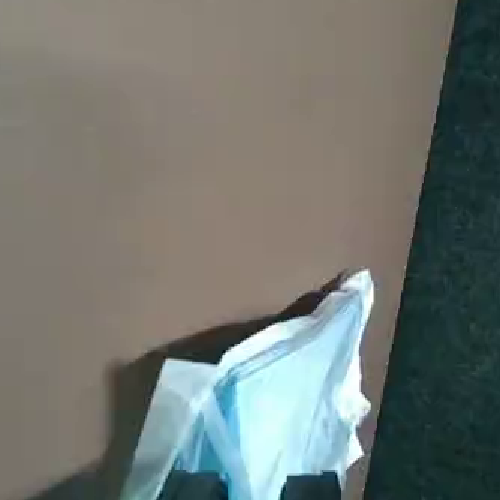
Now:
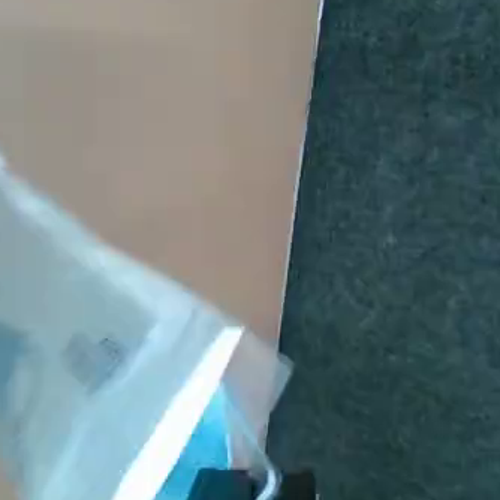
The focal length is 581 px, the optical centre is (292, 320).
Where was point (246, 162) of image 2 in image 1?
[395, 199]
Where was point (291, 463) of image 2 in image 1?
out of view
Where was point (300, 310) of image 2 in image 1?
[404, 360]
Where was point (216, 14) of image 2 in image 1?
[402, 39]
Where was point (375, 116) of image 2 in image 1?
[495, 154]
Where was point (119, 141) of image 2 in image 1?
[337, 167]
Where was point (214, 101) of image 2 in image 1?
[389, 131]
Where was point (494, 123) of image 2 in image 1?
out of view
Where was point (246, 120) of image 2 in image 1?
[401, 154]
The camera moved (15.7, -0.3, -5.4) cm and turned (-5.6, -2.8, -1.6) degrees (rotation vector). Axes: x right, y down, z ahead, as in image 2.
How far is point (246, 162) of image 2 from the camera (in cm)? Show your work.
Match in image 1: (395, 199)
Lens distortion: small
Corrected for the turn = (395, 199) rotated by (5.6, 2.8, 1.6) degrees = (432, 140)
Disparity in x = 432 - 246 = 186 px
Pixels from centre = 432 - 292 = 140 px
Depth = (focal length * move right - pixels from centre * move ahead) / disparity = (581 * 15.7 - 140 * (-5.4)) / 186 = (9121.7 - (-756)) / 186 = 9877.7 / 186 = 53.1 cm
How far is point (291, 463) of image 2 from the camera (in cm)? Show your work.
Match in image 1: out of view, so can't triangulate
Depth by eye: about 82.8 cm
